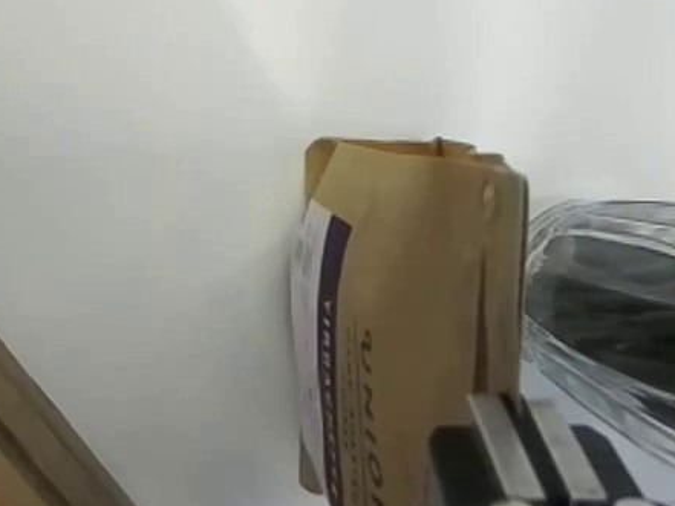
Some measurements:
I want to know how far the point at (x=39, y=158) is from the camera.
=> 316 millimetres
I want to know how far the point at (x=580, y=222) is from the camera.
=> 341 millimetres
I want to know how far the point at (x=106, y=202) is from the camera.
=> 324 millimetres
I want to know how far the point at (x=660, y=98) is from the camera.
=> 379 millimetres
I want to know how far the point at (x=103, y=242) is from the camera.
=> 326 millimetres
I want to know how far the point at (x=107, y=164) is from the camera.
=> 322 millimetres
How far off is the point at (x=156, y=5) from whoever took this picture?
=> 320 millimetres
